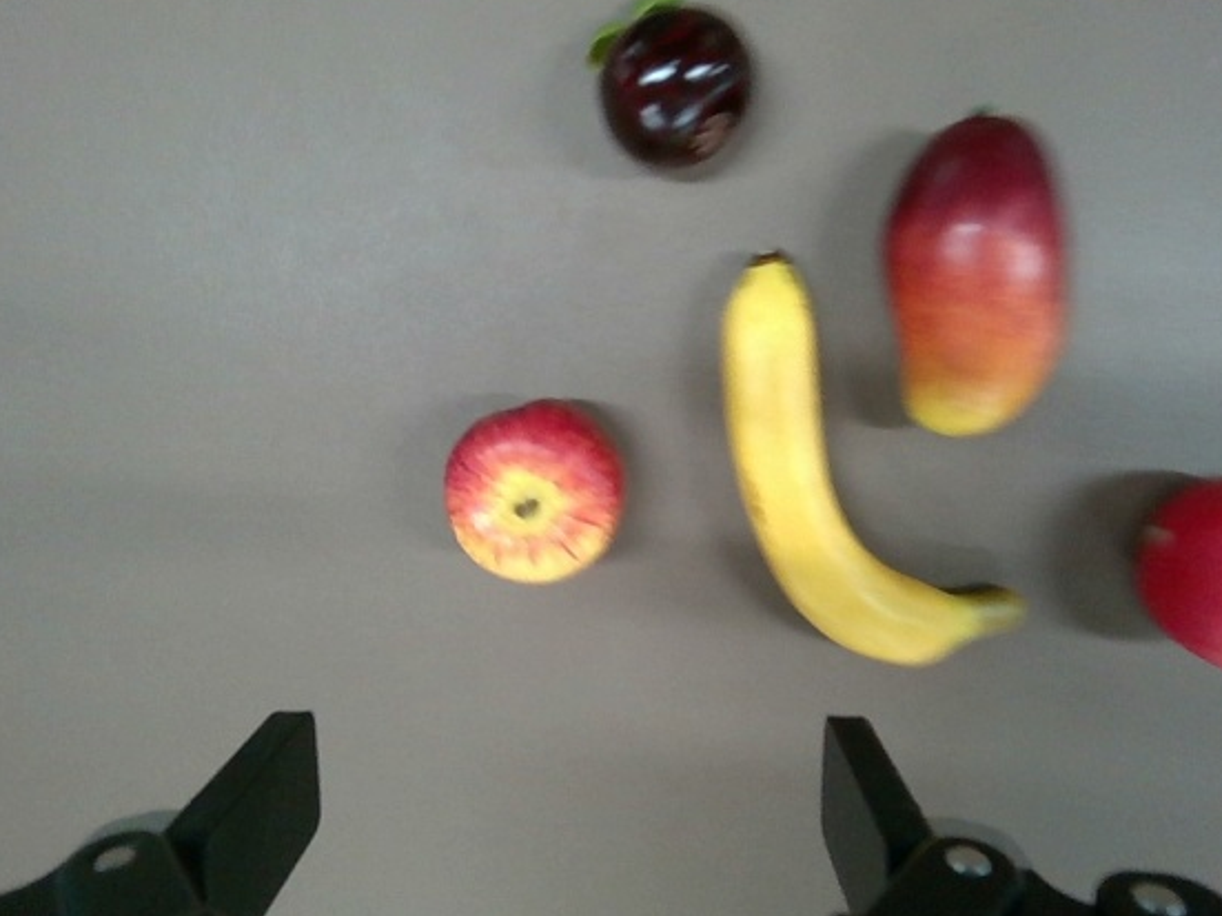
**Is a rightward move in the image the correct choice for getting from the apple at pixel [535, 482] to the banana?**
Yes

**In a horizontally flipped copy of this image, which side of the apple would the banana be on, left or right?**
Left

